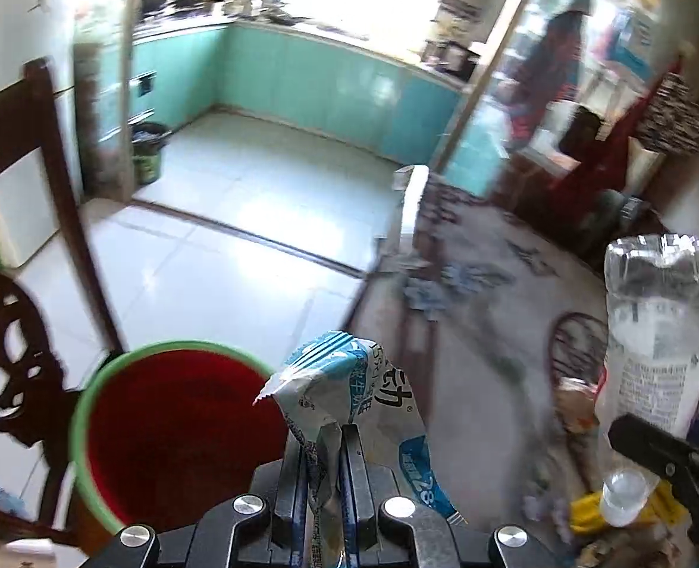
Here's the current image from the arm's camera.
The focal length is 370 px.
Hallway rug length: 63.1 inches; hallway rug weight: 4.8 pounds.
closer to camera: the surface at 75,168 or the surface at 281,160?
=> The surface at 75,168
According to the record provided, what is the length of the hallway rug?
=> The hallway rug is 63.1 inches long.
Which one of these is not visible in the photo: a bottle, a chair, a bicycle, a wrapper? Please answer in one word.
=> Bicycle
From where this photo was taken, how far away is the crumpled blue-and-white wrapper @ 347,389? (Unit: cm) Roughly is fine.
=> 11 centimeters
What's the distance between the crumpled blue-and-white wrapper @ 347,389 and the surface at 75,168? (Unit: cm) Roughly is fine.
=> 176 centimeters
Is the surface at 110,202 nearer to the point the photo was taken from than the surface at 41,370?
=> Nope
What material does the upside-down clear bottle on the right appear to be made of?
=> Clear plastic.
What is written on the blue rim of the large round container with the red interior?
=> The rim is green, with no visible writing.
